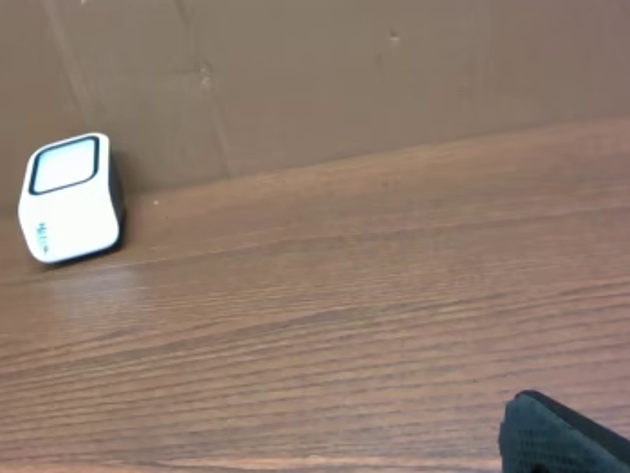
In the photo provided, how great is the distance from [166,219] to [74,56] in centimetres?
20.2

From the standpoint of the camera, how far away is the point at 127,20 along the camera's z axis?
560 mm

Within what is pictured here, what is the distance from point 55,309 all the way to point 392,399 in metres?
0.297

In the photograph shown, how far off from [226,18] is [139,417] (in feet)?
1.255

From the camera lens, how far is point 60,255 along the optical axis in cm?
52.5

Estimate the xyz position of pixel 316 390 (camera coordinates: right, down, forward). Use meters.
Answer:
(0.000, 0.090, 0.353)

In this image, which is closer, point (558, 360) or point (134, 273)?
point (558, 360)

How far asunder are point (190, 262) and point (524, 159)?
0.308 m

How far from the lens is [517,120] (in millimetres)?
595

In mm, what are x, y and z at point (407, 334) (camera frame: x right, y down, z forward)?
(55, 61, 382)

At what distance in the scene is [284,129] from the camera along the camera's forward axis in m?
0.612

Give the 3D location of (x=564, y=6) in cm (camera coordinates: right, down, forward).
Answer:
(21.5, -20.2, 53.8)

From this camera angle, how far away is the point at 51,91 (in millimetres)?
604

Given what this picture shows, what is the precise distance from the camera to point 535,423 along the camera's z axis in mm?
93

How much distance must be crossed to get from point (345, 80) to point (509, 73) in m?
0.150

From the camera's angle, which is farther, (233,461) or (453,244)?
(453,244)

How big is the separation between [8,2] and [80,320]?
35.1cm

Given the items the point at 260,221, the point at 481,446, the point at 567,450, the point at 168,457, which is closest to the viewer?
the point at 567,450

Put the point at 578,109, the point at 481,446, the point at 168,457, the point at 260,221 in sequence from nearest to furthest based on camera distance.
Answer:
1. the point at 481,446
2. the point at 168,457
3. the point at 260,221
4. the point at 578,109

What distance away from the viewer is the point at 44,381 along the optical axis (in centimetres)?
39.7

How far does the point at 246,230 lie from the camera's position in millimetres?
534

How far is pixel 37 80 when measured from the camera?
1.963 ft

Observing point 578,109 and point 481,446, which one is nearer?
point 481,446
